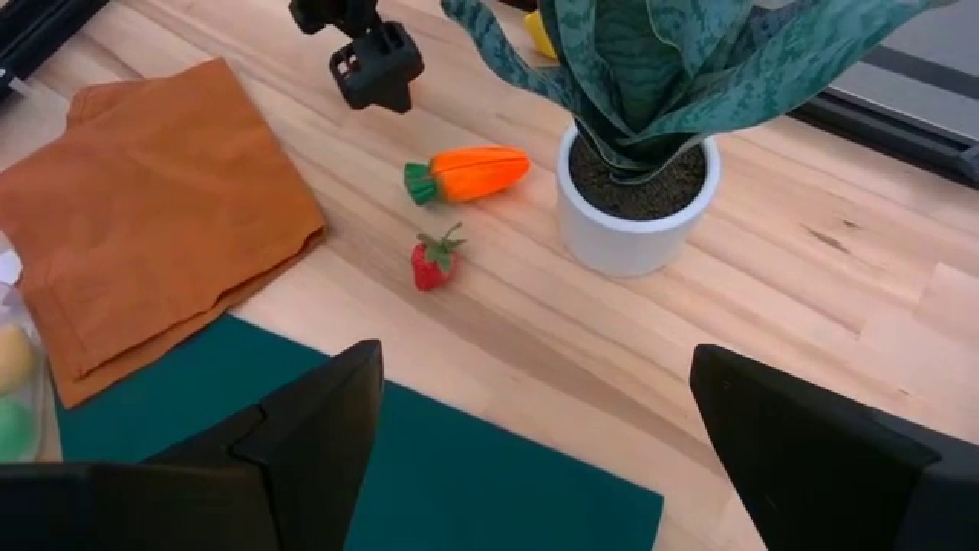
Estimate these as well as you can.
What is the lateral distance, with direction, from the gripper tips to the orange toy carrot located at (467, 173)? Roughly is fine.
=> left 1 inch
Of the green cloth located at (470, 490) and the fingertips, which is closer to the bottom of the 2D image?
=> the green cloth located at (470, 490)
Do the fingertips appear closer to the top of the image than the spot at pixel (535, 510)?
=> yes
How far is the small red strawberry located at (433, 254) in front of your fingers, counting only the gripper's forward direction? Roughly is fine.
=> 9 inches
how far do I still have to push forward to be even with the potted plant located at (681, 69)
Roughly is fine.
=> 6 inches
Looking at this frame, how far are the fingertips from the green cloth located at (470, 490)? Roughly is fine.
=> 9 inches
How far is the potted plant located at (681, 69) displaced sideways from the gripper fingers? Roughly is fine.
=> right 3 inches
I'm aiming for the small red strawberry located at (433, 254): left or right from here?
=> left
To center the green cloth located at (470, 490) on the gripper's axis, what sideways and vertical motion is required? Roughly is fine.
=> left 1 inch, then down 7 inches
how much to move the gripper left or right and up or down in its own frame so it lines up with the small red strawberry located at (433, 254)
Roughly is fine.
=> left 2 inches, then down 2 inches
